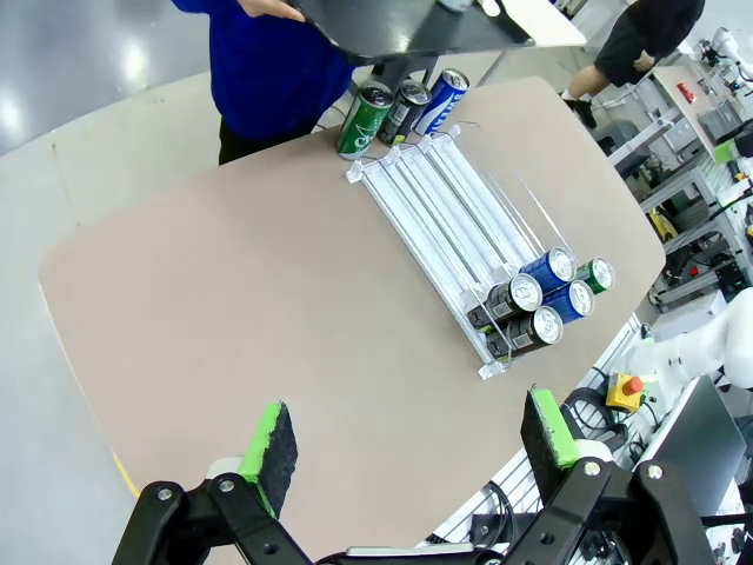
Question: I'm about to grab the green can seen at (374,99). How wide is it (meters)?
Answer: approximately 0.048 m

